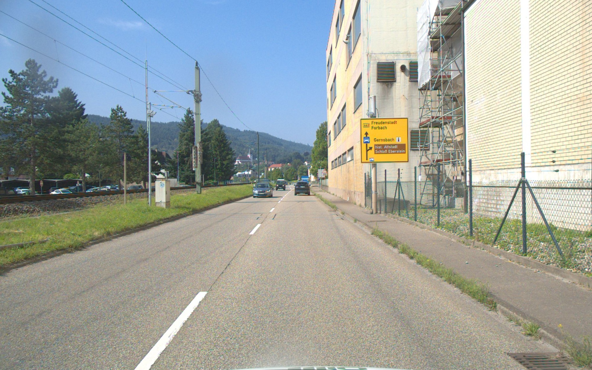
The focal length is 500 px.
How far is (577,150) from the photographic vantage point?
10812mm

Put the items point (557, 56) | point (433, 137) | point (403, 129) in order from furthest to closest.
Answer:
point (433, 137)
point (403, 129)
point (557, 56)

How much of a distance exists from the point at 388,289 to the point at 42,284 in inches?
215

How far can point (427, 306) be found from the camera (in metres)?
6.48

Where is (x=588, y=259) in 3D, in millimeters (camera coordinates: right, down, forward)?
(4792, 1235, 8291)

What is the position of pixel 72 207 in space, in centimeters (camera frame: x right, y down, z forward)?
(-916, 98, 1995)

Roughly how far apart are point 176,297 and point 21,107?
47254 millimetres

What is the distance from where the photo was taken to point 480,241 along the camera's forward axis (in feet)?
37.2

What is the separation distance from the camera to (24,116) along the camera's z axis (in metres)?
45.7

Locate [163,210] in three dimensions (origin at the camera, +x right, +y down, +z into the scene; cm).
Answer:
(-614, 120, 2228)

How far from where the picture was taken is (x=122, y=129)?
69.7 m

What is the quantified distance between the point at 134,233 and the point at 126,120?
193 feet

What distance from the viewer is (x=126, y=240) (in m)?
13.7

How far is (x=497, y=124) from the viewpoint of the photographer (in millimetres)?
15229

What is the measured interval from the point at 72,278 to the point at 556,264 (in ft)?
26.2

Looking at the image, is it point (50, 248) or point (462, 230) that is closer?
point (50, 248)

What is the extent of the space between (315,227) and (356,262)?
303 inches

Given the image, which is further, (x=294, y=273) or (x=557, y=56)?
(x=557, y=56)

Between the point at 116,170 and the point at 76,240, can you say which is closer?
the point at 76,240

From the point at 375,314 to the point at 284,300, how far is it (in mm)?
1343

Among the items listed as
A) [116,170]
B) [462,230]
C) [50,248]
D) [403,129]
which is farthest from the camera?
[116,170]

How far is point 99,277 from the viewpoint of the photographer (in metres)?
8.53

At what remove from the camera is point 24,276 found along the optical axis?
8.51 meters
